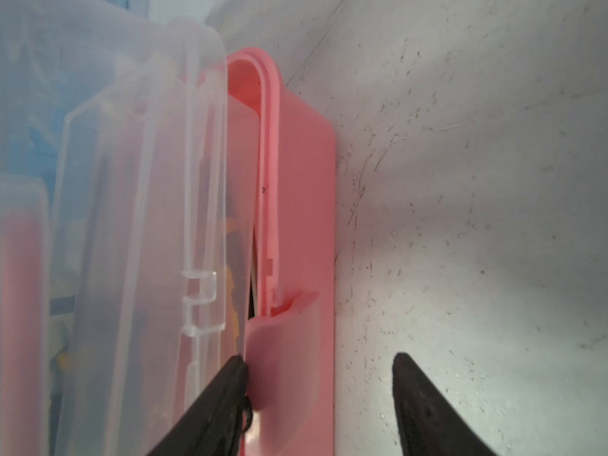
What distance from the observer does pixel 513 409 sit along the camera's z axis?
11.8 centimetres

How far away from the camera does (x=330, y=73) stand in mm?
176

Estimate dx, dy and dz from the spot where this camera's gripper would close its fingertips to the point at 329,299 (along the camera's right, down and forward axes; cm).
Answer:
(1.0, -0.7, 6.4)

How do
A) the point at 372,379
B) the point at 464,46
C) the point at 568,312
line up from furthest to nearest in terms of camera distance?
the point at 372,379
the point at 464,46
the point at 568,312

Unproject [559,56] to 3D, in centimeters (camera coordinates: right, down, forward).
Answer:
(11.6, -7.3, 10.9)

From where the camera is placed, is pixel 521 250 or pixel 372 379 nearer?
pixel 521 250

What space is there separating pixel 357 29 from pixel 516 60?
0.309ft

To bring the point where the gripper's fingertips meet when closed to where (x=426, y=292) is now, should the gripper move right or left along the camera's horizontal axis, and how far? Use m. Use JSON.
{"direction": "right", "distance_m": 0.063}

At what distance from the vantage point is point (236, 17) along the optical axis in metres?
0.231

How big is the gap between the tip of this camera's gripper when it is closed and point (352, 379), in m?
0.087

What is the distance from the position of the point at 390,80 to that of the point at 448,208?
8.0cm

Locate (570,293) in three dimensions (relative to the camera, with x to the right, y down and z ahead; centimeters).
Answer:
(11.8, 2.7, 10.7)

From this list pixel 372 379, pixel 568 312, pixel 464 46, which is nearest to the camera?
pixel 568 312

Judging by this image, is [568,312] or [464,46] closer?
[568,312]

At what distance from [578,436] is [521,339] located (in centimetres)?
3.9

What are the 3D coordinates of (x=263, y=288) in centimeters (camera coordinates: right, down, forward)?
(-1.7, 2.4, 11.1)

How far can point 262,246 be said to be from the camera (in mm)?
109

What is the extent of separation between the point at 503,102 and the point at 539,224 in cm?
5.8

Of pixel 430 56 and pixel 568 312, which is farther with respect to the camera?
pixel 430 56

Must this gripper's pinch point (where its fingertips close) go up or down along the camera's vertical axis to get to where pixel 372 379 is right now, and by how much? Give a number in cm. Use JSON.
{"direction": "down", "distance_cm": 3.8}

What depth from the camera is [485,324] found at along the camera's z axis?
12.5cm

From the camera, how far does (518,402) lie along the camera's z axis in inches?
4.61

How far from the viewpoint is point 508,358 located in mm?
119

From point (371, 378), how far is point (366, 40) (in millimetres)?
200

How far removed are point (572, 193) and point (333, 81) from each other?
0.471 ft

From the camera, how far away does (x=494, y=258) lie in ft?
0.403

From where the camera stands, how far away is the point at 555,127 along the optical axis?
10.9 cm
